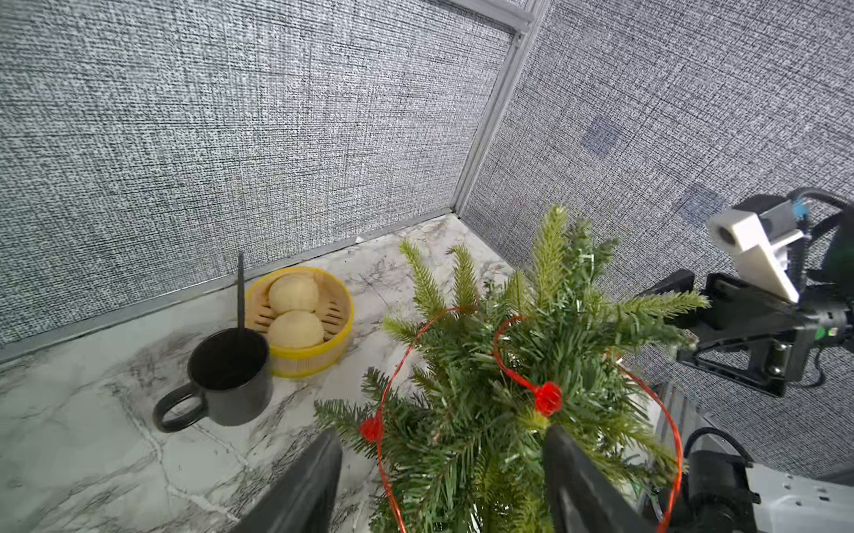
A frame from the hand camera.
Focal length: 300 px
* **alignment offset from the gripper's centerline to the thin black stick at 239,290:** Left: 0.23 metres and down: 0.09 metres.
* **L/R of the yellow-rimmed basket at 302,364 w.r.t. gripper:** Left.
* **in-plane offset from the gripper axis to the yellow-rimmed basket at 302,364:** Left: 0.19 metres and down: 0.22 metres.
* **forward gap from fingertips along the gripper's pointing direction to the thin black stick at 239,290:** 0.25 metres.
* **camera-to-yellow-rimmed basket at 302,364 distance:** 0.43 metres.
